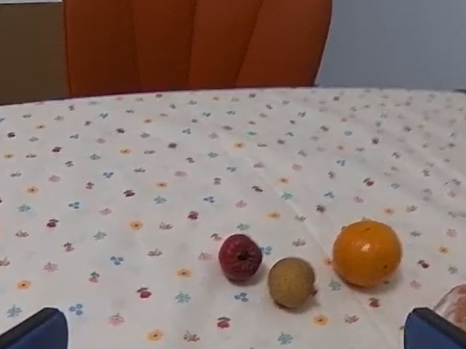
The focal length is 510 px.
With the gripper opened to 2.8 cm, will the small orange fruit at pixel (365, 248) fit between the fingers?
Answer:
No
how far away is the small orange fruit at pixel (365, 248) from the camera in this shot
Measure in cm.
Answer:
28.1
